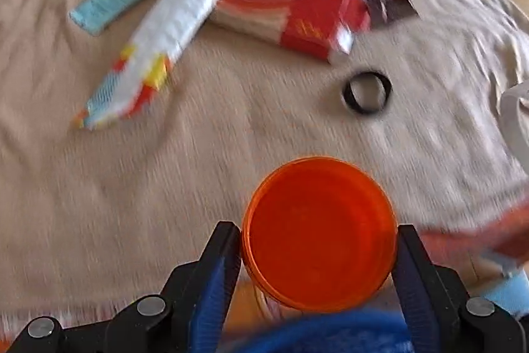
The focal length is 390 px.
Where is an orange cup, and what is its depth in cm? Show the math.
Pixel: (321, 235)
Endpoints: (319, 156), (319, 312)
Size in the image = 312 - 156 = 156 px
Physical size ~ 4.7 cm
Distance = focal length * physical size / size in the image = 390 * 4.7 / 156 = 11.8 cm
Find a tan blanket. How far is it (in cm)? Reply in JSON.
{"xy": [31, 116], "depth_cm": 20.1}
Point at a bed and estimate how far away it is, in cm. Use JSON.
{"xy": [0, 179], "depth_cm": 17.5}
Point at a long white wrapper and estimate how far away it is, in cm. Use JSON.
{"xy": [187, 4], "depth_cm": 24.7}
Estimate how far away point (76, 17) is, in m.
0.250
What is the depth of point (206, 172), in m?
0.215
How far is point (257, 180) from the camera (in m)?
0.220
